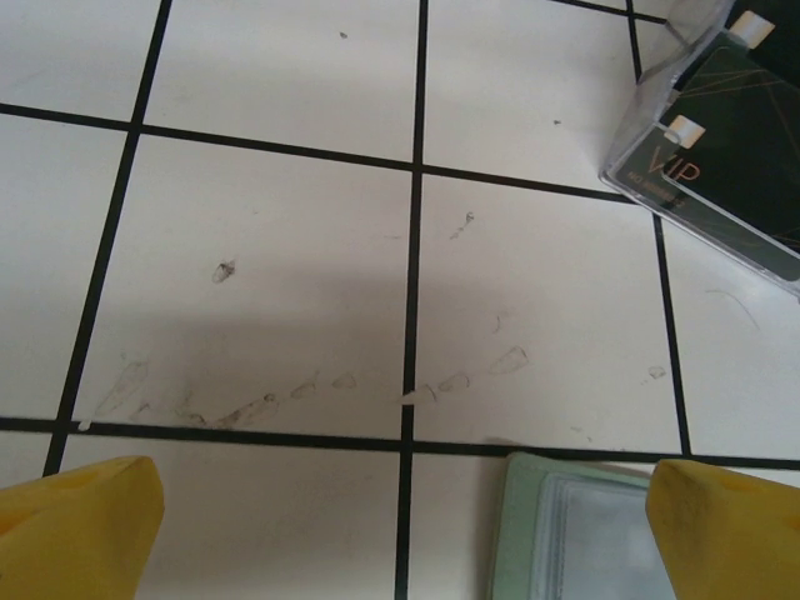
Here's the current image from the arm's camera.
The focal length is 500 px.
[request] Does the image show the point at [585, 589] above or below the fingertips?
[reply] below
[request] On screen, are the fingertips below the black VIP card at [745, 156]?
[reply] yes
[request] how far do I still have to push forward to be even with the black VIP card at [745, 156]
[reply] 114 millimeters
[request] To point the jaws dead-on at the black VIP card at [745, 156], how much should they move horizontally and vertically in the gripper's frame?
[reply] right 124 millimeters / up 41 millimeters
